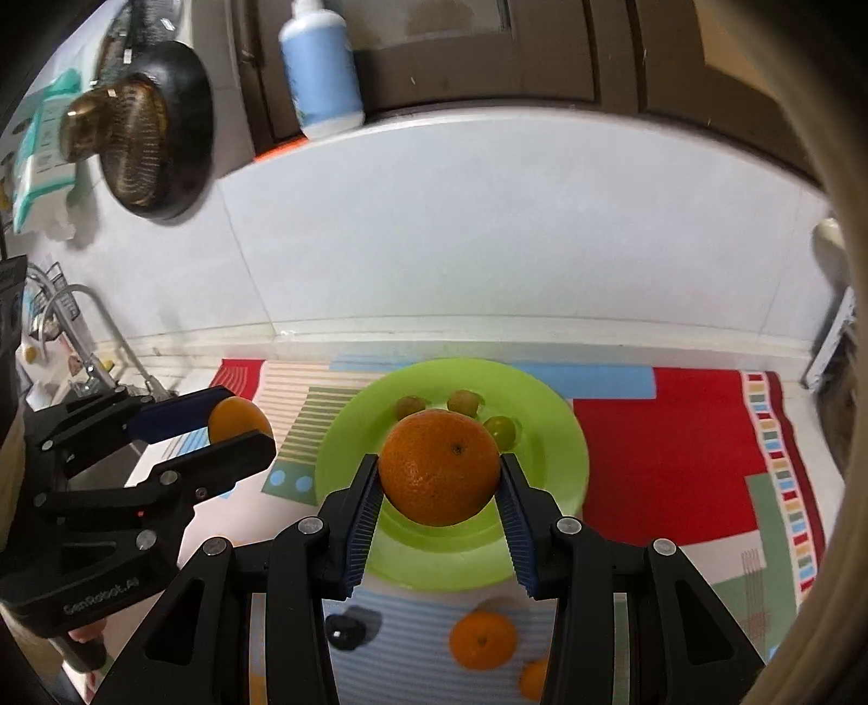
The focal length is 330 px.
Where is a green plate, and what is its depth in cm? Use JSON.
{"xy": [468, 554], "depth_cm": 20.0}
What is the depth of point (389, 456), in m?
0.107
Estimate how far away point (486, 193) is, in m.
0.232
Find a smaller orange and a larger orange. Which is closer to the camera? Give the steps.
Smaller orange: pixel (483, 640), depth ≈ 13.9 cm
Larger orange: pixel (438, 459), depth ≈ 10.2 cm
Depths: 10.2 < 13.9
Answer: larger orange
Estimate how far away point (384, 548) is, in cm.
20.8
